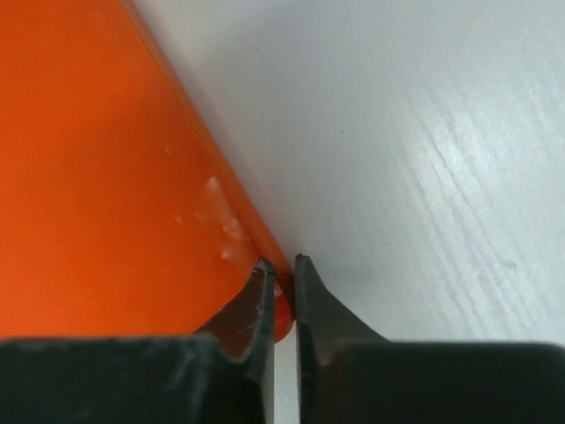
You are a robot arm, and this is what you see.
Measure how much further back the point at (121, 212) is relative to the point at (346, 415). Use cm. About 11.6 centimetres.
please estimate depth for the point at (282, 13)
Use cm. About 12.5 centimetres.
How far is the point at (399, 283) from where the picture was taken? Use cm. About 14.3 centimetres.
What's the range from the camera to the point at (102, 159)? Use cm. About 14.4 centimetres.
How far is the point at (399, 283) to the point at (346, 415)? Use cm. About 11.8 centimetres.
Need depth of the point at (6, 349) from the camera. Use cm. About 3.4 centimetres.
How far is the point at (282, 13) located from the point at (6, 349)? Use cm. About 11.8 centimetres.
